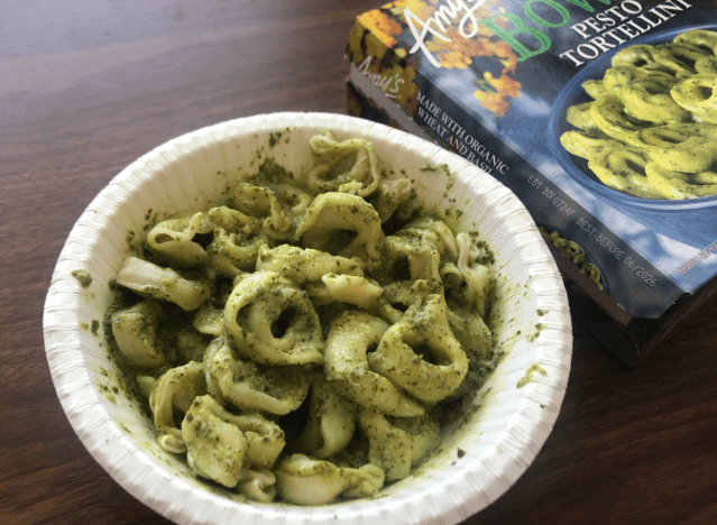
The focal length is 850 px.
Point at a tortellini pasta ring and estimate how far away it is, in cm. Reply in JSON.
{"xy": [324, 480], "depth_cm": 22.0}
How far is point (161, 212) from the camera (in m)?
0.270
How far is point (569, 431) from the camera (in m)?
0.272
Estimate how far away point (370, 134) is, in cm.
28.4
